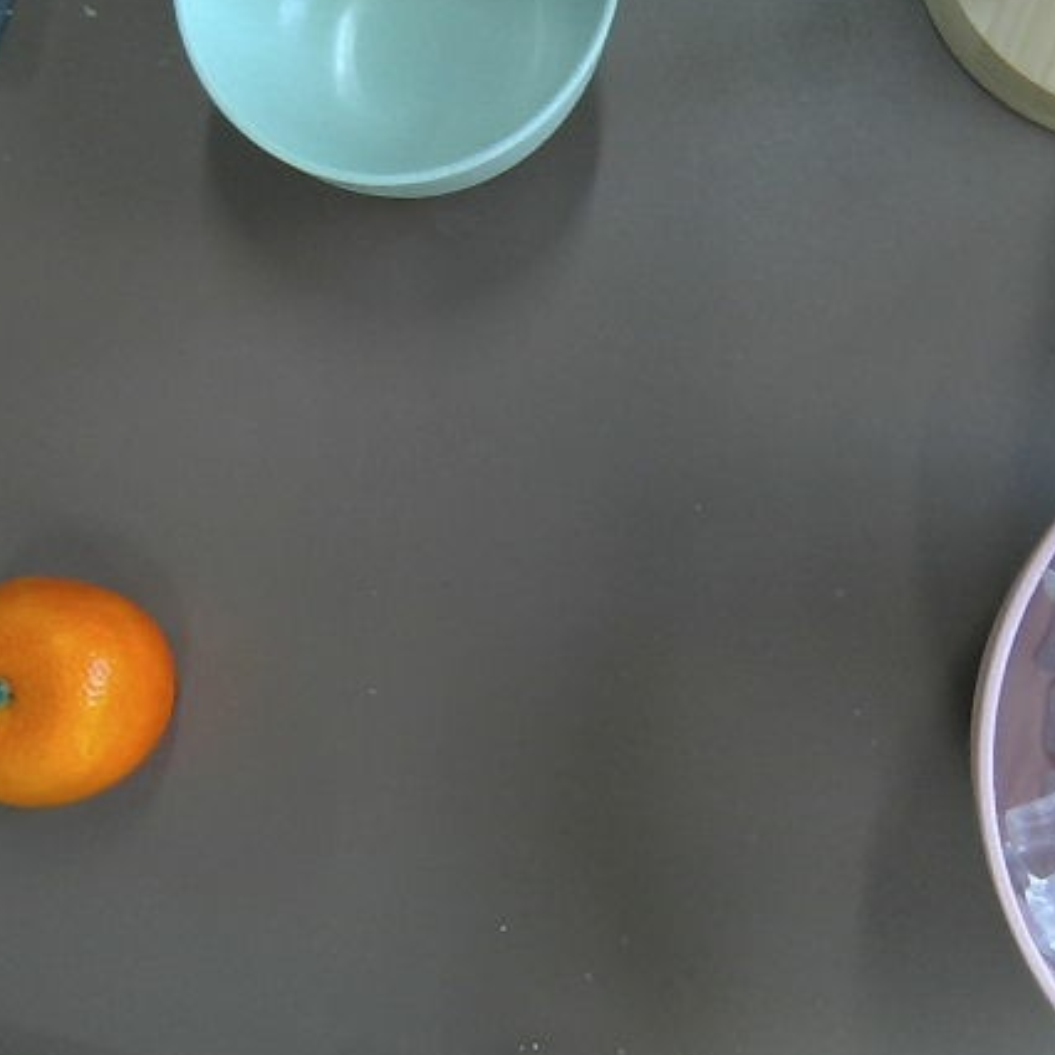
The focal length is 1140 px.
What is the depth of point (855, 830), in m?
0.366
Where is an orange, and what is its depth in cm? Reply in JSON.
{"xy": [45, 687], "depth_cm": 34.2}
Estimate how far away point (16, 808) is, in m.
0.396
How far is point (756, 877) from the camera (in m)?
0.369
